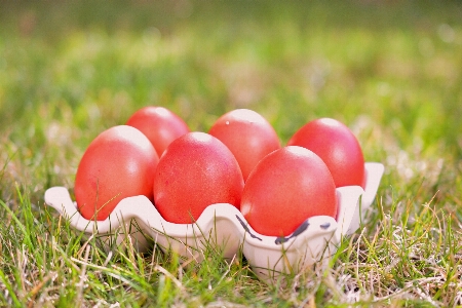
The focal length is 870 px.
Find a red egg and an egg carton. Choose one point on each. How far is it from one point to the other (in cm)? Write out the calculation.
Red egg: pixel (114, 170), depth: about 43.9 cm
Egg carton: pixel (227, 230), depth: about 41.8 cm
Difference in the image plane: about 6.3 cm
Depth difference = 43.9 - 41.8 = 2.1 cm
Straight-line distance = sqrt(difference in the image plane^2 + depth difference^2) = sqrt(6.3^2 + 2.1^2) = 6.6 cm
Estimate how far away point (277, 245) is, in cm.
40.0
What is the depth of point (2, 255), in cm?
42.2
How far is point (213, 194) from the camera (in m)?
0.424
